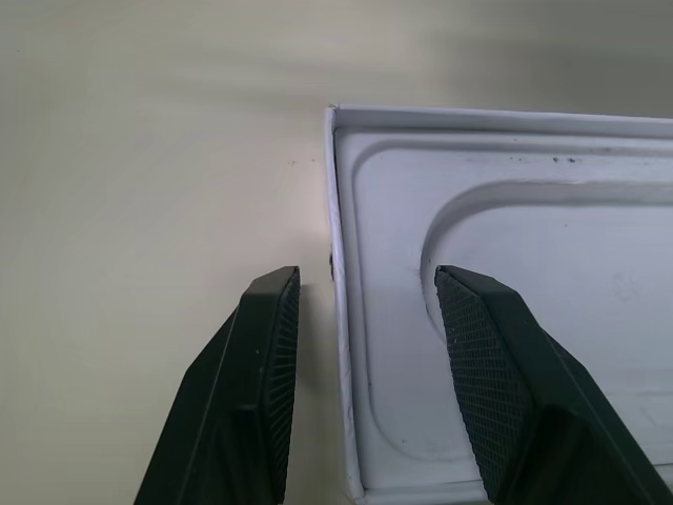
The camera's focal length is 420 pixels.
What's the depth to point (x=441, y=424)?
9.2 centimeters
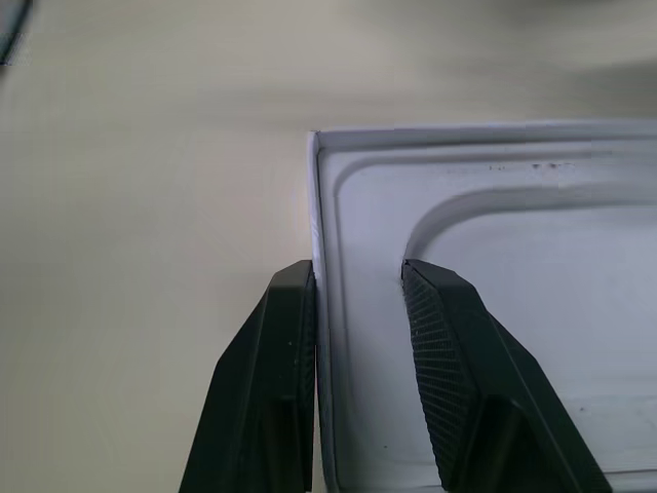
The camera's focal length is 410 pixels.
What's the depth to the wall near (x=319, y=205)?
10.8 centimeters
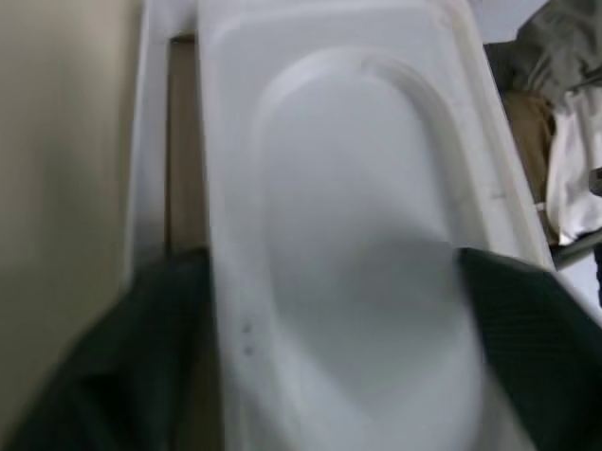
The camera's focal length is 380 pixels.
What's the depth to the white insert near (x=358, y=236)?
9.9 centimeters
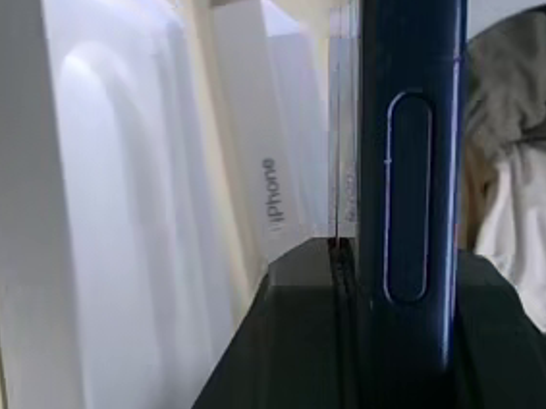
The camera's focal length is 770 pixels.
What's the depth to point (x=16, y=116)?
18.1 centimeters
